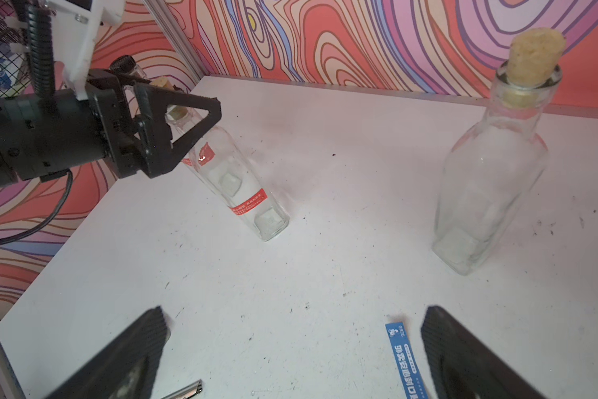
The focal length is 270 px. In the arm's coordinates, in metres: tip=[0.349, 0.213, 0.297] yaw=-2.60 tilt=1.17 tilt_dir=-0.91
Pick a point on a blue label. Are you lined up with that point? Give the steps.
Blue label: pixel (410, 369)
Going straight down, the gripper lands at: (368, 381)
Offset right in the image ~ 0.046 m
Offset up in the image ~ 0.009 m
Image right, in the arm's axes = (cos(yaw), sin(yaw)) = (cos(-2.60), sin(-2.60)) = (-0.857, -0.516)
Image up, in the arm's axes = (-sin(yaw), cos(yaw)) = (0.516, -0.857)
Move = offset right * image right + offset up * image up = 0.046 * (-0.857, -0.516) + 0.009 * (0.516, -0.857) = (-0.035, -0.031) m
New position = tip + move = (0.349, 0.213) + (-0.035, -0.031) = (0.314, 0.182) m
Length of the move = sqrt((-0.035)**2 + (-0.031)**2) = 0.047 m
Lined up (within 0.02 m)? 0.047 >= 0.02, so no
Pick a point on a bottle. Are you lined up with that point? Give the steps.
Bottle: pixel (498, 157)
Going straight down, the gripper lands at: (368, 381)
Offset right in the image ~ 0.124 m
Offset up in the image ~ 0.106 m
Image right, in the arm's axes = (cos(yaw), sin(yaw)) = (cos(-2.60), sin(-2.60)) = (-0.857, -0.516)
Image up, in the arm's axes = (-sin(yaw), cos(yaw)) = (0.516, -0.857)
Move = offset right * image right + offset up * image up = 0.124 * (-0.857, -0.516) + 0.106 * (0.516, -0.857) = (-0.052, -0.155) m
New position = tip + move = (0.349, 0.213) + (-0.052, -0.155) = (0.297, 0.058) m
Length of the move = sqrt((-0.052)**2 + (-0.155)**2) = 0.163 m
Lined up (within 0.02 m)? 0.163 >= 0.02, so no
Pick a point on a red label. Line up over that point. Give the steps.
Red label: pixel (259, 197)
Going straight down, the gripper lands at: (368, 381)
Offset right in the image ~ -0.111 m
Offset up in the image ~ 0.188 m
Image right, in the arm's axes = (cos(yaw), sin(yaw)) = (cos(-2.60), sin(-2.60)) = (-0.857, -0.516)
Image up, in the arm's axes = (-sin(yaw), cos(yaw)) = (0.516, -0.857)
Move = offset right * image right + offset up * image up = -0.111 * (-0.857, -0.516) + 0.188 * (0.516, -0.857) = (0.192, -0.104) m
New position = tip + move = (0.349, 0.213) + (0.192, -0.104) = (0.541, 0.109) m
Length of the move = sqrt(0.192**2 + (-0.104)**2) = 0.218 m
Lined up already (within 0.02 m)? 0.218 >= 0.02, so no
